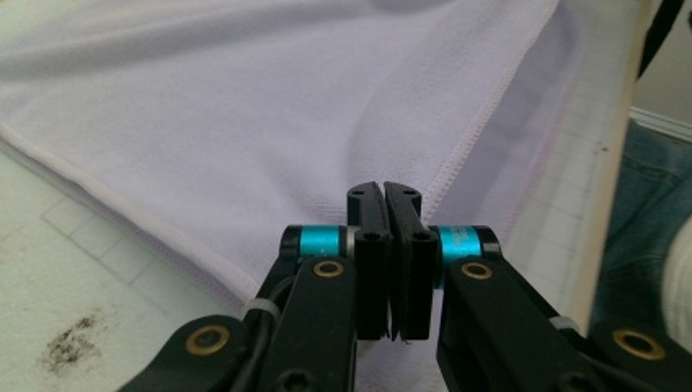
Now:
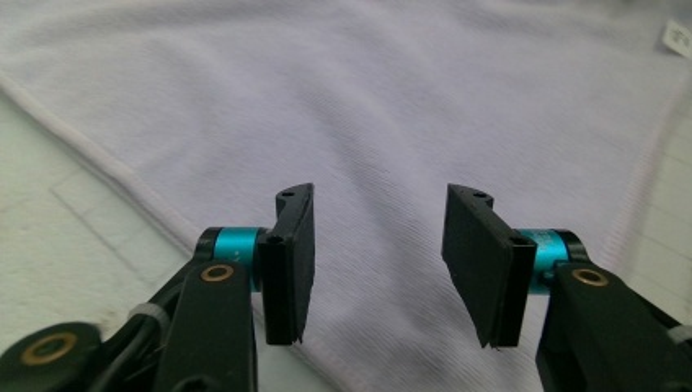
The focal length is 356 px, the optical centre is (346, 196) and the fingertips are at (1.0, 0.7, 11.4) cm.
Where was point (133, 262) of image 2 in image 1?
[113, 267]
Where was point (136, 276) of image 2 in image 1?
[116, 278]
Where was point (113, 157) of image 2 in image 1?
[97, 181]
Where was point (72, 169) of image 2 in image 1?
[58, 198]
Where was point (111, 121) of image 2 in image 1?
[96, 149]
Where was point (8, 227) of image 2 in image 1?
[9, 251]
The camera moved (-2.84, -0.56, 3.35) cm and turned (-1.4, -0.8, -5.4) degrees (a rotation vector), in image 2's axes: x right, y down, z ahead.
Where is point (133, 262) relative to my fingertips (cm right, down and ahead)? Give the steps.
Same point in image 1: (113, 267)
Lens distortion: small
Corrected for the turn = (113, 267) rotated by (1.4, 0.8, 5.4) degrees = (116, 236)
Parallax in y = 236 − 262 = -26 px
Pixels from centre = 236 − 196 = 40 px
Depth = (focal length × move down − pixels from centre × move ahead) / parallax = (356 × (-0.56) − 40 × 3.35) / (-26) = (-199.36 − 134) / (-26) = -333.36 / (-26) = 12.8 cm
Right of the camera = (x − centre x) × depth / focal length = (133 − 346) × 12.8 / 356 = -7.7 cm
Down from the camera = (y − centre y) × depth / focal length = (262 − 196) × 12.8 / 356 = 2.4 cm
From the fingertips = (right, down, depth) − fingertips = (-7.7, 2.4, 12.8) − (1.0, 0.7, 11.4) = (-8.7, 1.7, 1.4) cm
Is that point where the fingertips would close? no
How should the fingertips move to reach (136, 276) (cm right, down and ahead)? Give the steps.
Same point in image 1: (116, 278)
Lens distortion: small
Corrected for the turn = (116, 278) rotated by (1.4, 0.8, 5.4) degrees = (118, 247)
Parallax in y = 247 − 276 = -29 px
Pixels from centre = 247 − 196 = 51 px
Depth = (focal length × move down − pixels from centre × move ahead) / parallax = (356 × (-0.56) − 51 × 3.35) / (-29) = (-199.36 − 170.85) / (-29) = -370.21 / (-29) = 12.8 cm
Right of the camera = (x − centre x) × depth / focal length = (136 − 346) × 12.8 / 356 = -7.6 cm
Down from the camera = (y − centre y) × depth / focal length = (276 − 196) × 12.8 / 356 = 2.9 cm
From the fingertips = (right, down, depth) − fingertips = (-7.6, 2.9, 12.8) − (1.0, 0.7, 11.4) = (-8.6, 2.2, 1.4) cm
Is that point where the fingertips would close? no
